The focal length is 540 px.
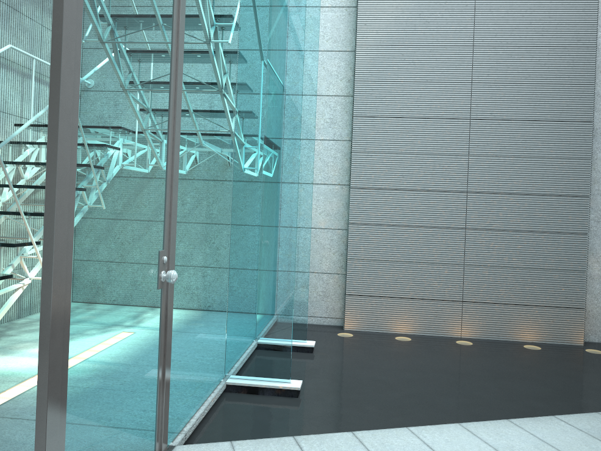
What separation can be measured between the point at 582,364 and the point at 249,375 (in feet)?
8.17

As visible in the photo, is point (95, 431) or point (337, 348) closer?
point (95, 431)

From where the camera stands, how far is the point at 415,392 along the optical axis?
3.19 m

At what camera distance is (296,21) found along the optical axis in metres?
3.01

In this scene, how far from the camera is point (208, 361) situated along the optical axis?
276 centimetres

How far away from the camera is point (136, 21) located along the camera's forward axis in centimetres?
170

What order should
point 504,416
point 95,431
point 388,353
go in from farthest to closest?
point 388,353 → point 504,416 → point 95,431

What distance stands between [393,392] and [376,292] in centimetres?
159

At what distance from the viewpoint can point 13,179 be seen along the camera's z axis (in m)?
4.22

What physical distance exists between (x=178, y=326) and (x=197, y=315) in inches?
10.8

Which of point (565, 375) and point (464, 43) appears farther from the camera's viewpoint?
point (464, 43)

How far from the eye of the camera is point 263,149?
3.04 m

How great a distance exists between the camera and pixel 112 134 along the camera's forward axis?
157 centimetres

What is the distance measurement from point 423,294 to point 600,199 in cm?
173

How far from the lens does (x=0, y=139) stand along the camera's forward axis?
13.2ft

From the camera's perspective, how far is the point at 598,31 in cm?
462

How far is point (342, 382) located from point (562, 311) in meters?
2.30

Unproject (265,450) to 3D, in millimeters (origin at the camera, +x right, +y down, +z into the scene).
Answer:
(-143, 908, 2215)

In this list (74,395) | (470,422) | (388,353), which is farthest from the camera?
(388,353)

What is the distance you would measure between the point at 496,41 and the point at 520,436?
10.9ft

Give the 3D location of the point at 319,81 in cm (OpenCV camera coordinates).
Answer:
(17, -131, 488)

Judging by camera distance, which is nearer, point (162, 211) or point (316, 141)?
point (162, 211)

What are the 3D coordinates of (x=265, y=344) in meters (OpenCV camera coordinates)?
(-0.20, 0.67, 3.07)
